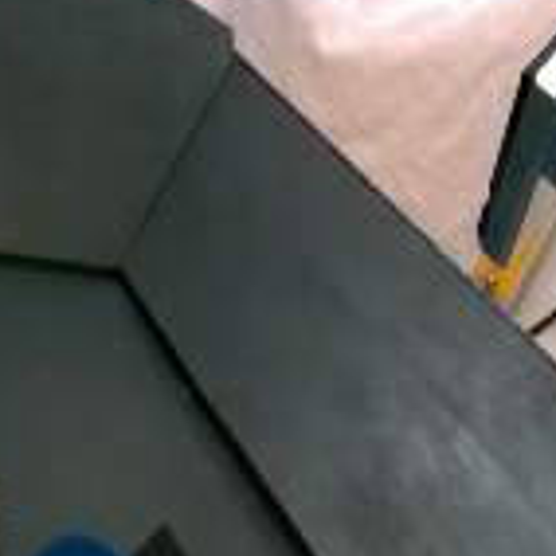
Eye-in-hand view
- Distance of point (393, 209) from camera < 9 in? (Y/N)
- N
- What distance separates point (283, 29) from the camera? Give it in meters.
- 0.677 m
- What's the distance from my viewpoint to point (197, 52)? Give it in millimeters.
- 577 mm
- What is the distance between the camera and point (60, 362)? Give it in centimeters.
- 38.8 cm
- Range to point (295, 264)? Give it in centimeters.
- 48.5 cm
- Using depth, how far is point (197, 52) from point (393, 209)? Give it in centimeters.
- 22.0 cm
